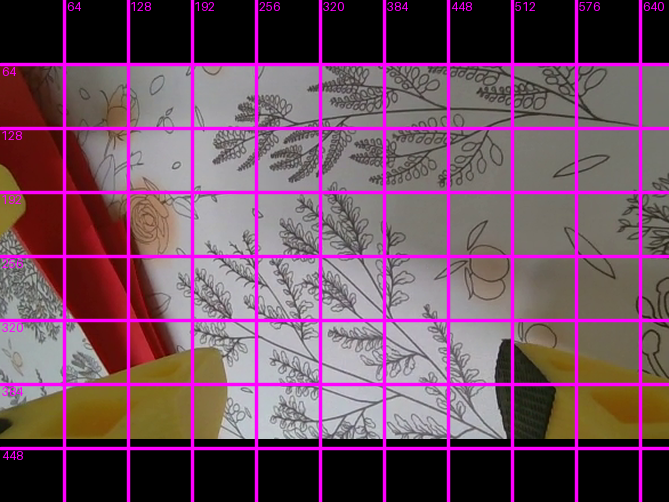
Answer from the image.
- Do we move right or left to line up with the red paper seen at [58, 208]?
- Left.
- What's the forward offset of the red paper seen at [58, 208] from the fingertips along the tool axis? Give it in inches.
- About 3.2 inches.
